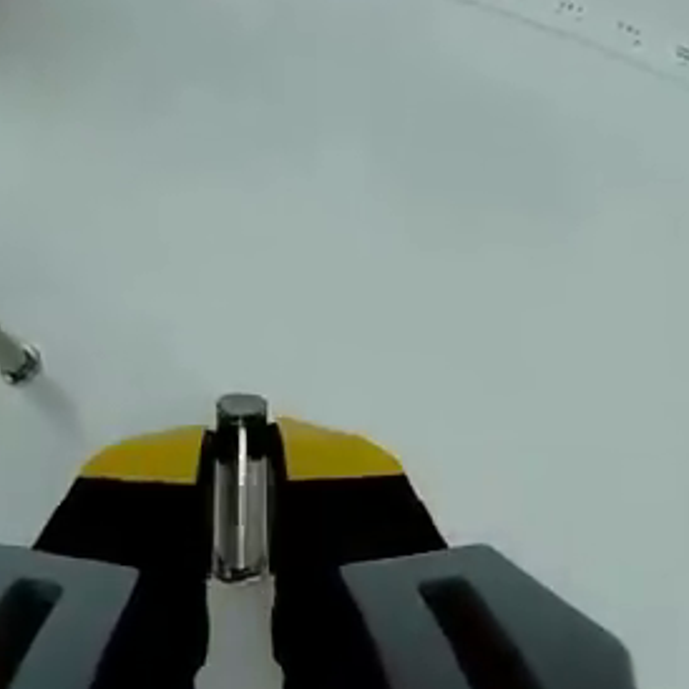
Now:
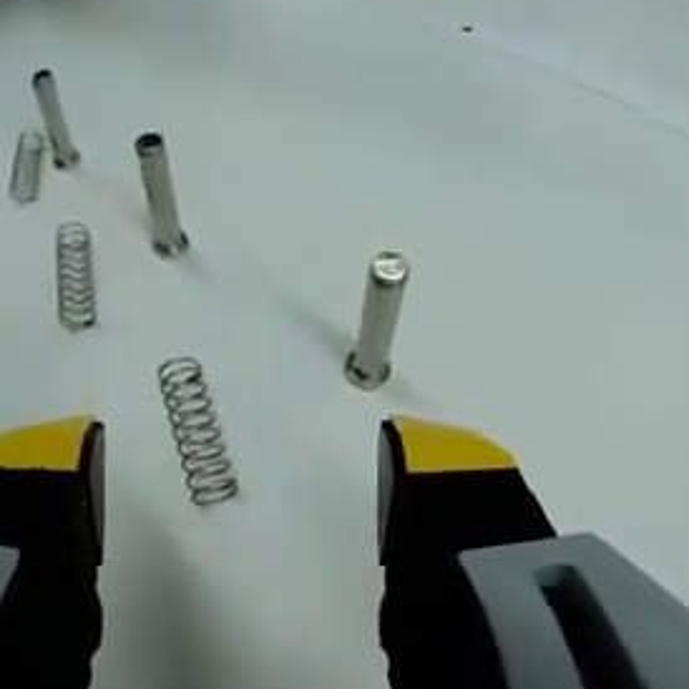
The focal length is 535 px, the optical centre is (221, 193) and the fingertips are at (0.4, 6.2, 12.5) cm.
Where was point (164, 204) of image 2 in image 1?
out of view
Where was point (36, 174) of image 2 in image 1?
out of view
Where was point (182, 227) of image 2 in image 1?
[26, 349]
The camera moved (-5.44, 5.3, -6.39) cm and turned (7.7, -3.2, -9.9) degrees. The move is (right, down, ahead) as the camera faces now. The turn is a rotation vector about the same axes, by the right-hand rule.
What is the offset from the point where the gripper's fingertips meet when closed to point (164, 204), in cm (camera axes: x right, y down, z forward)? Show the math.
In image 1: out of view, so can't triangulate
Estimated depth: about 22.3 cm
Right of the camera = (x - centre x) * depth / focal length = (164 - 221) * 22.3 / 535 = -2.4 cm
Down from the camera = (y - centre y) * depth / focal length = (204 - 193) * 22.3 / 535 = 0.5 cm
From the fingertips = (right, down, depth) - fingertips = (-2.4, 0.5, 22.3) - (0.4, 6.2, 12.5) = (-2.8, -5.7, 9.8) cm
Would closing now pinch that exact spot? no
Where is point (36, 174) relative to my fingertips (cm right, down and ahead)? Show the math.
In image 1: out of view, so can't triangulate
Estimated depth: about 29.2 cm
Right of the camera: about -10.6 cm
Down from the camera: about -1.1 cm
From the fingertips = (right, down, depth) - fingertips = (-10.6, -1.1, 29.2) - (0.4, 6.2, 12.5) = (-11.0, -7.3, 16.7) cm
Would closing now pinch that exact spot? no
